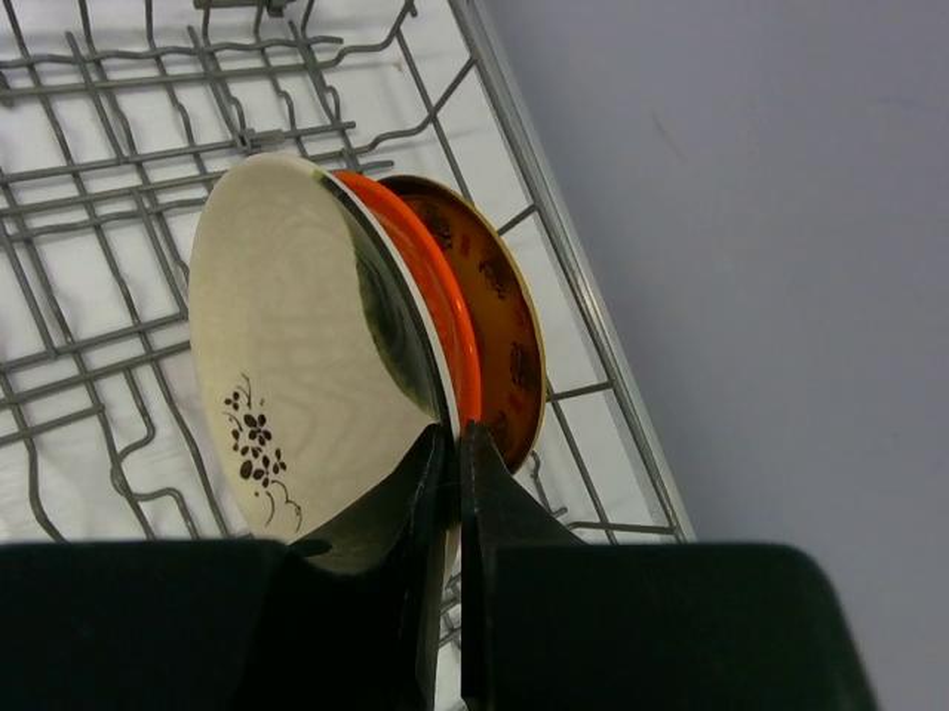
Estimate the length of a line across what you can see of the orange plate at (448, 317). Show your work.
Real span ≈ 9.0 cm
Opposite edges: (373, 181), (481, 396)
Span in pixels = √((481 − 373)² + (396 − 181)²) = 241 px
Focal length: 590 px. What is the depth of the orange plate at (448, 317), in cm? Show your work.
Depth = focal length × real span ÷ span in pixels = 590 × 9.0 ÷ 241 = 22.0 cm
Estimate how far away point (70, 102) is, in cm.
28.8
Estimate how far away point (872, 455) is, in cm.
34.2
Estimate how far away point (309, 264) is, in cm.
17.7
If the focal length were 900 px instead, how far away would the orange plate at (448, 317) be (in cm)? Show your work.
Depth = focal length × real span ÷ span in pixels = 900 × 9.0 ÷ 241 = 33.6 cm
